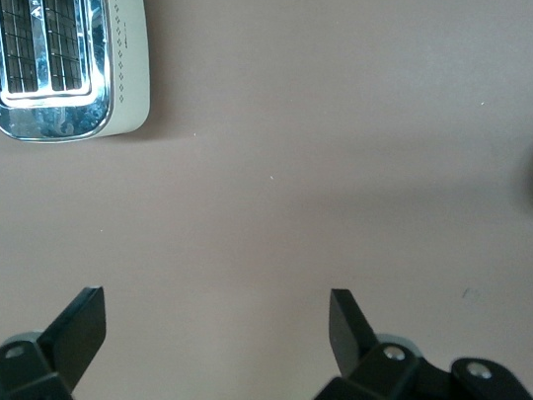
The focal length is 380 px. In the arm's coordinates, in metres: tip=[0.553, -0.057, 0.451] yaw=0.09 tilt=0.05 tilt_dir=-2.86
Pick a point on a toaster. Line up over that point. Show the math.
Toaster: pixel (58, 15)
Where the gripper would land: (249, 178)
Offset right in the picture ~ -0.219 m
Offset up in the picture ~ 0.218 m
Picture right, in the arm's axes = (cos(yaw), sin(yaw)) = (cos(0.09), sin(0.09)) = (0.996, 0.090)
Picture up, in the arm's axes = (-sin(yaw), cos(yaw)) = (-0.090, 0.996)
Move = offset right * picture right + offset up * picture up = -0.219 * (0.996, 0.090) + 0.218 * (-0.090, 0.996) = (-0.238, 0.197) m
New position = tip + move = (0.553, -0.057) + (-0.238, 0.197) = (0.315, 0.140) m
Distance to move = sqrt((-0.238)**2 + 0.197**2) = 0.309 m
Already lined up (within 0.02 m)? 0.309 >= 0.02, so no
